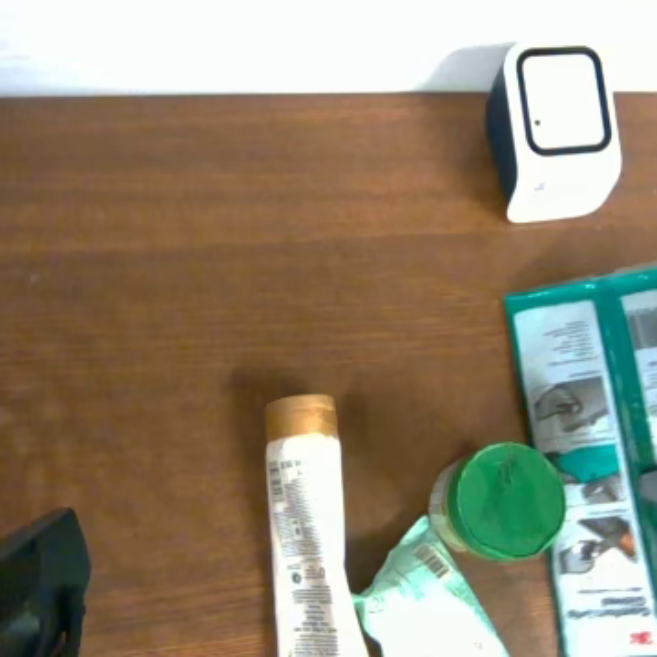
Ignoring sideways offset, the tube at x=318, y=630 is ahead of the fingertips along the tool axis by 164 millimetres.
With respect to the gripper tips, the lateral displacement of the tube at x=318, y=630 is 39 millimetres to the left.
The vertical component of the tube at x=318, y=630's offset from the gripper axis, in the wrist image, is 241 millimetres down.
